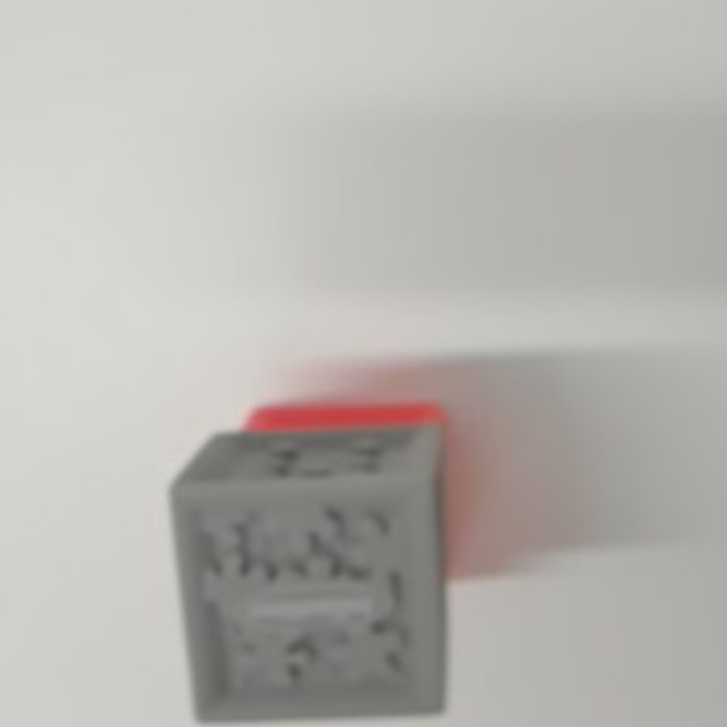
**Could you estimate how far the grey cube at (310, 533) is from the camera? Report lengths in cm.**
The depth is 27.3 centimeters.

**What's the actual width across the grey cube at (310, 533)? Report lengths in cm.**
Roughly 5.5 centimeters.

